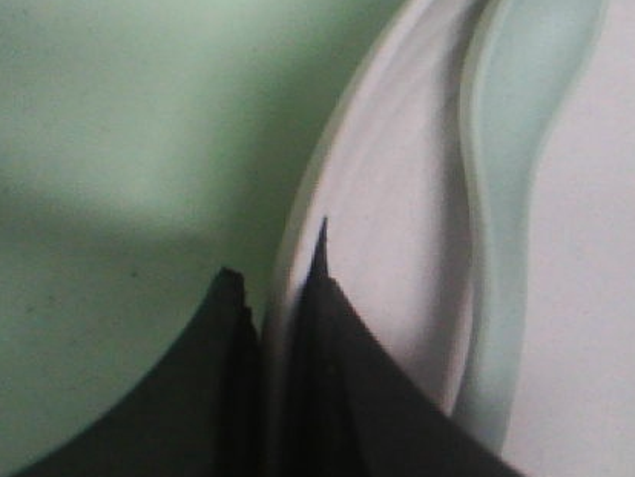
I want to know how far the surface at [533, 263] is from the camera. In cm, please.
Its depth is about 18.4 cm.

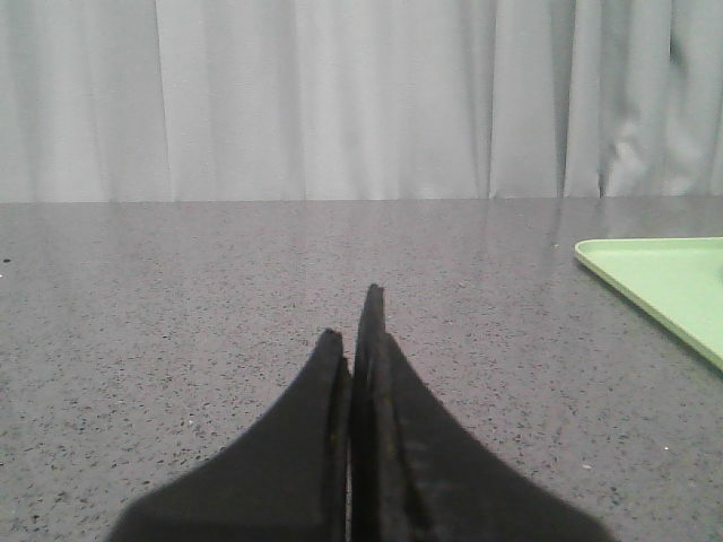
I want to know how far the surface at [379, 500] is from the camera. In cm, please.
Its depth is about 7.7 cm.

